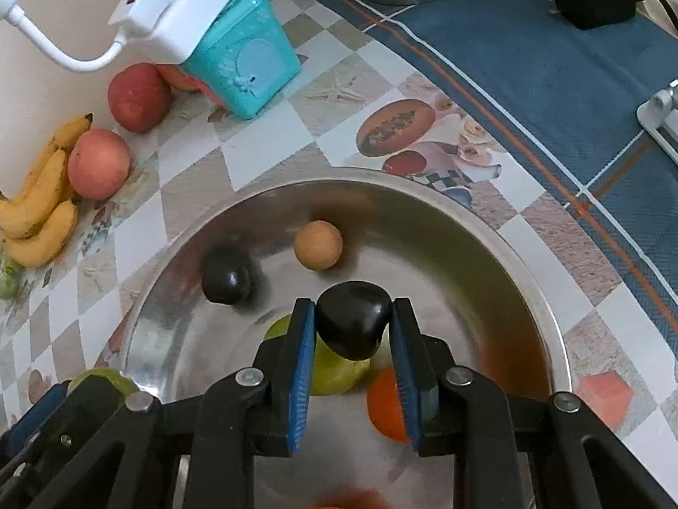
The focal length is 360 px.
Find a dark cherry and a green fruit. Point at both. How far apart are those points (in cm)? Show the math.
Dark cherry: pixel (355, 310), depth ~ 10.9 cm
Green fruit: pixel (335, 373), depth ~ 13.7 cm
Difference across the image ~ 3.5 cm
Depth difference = 13.7 - 10.9 = 2.8 cm
Distance = sqrt(difference across the image**2 + depth difference**2) = sqrt(3.5**2 + 2.8**2) = 4.5 cm
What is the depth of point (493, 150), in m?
0.19
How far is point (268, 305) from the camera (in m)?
0.20
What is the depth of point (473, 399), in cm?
6.6
